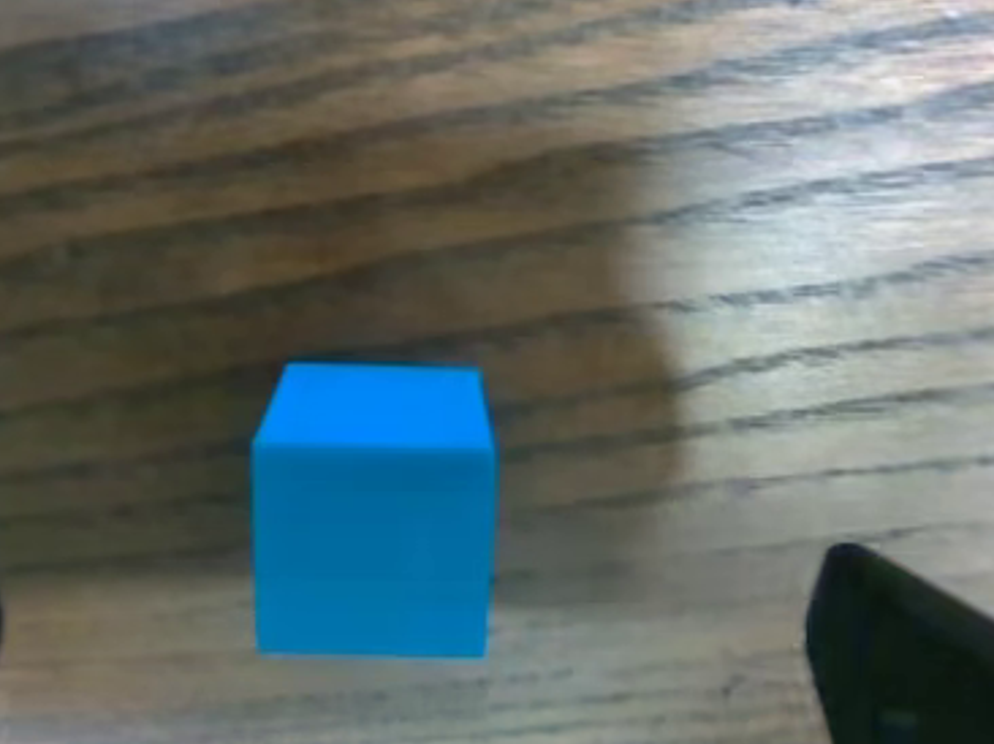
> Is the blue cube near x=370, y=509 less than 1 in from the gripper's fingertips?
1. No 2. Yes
2.
